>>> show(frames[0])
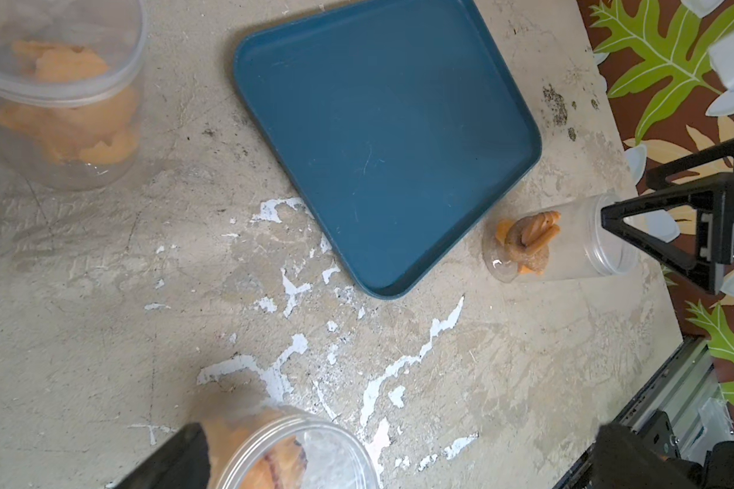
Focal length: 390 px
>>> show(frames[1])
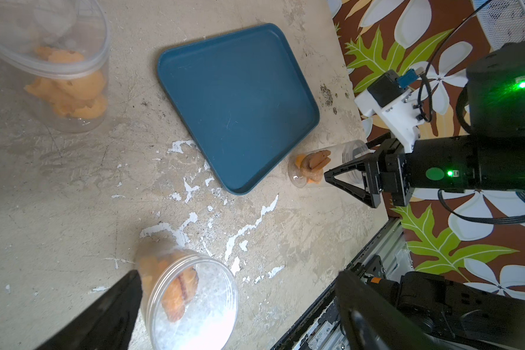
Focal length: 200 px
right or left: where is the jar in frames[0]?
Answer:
left
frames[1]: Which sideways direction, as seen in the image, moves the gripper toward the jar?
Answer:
left
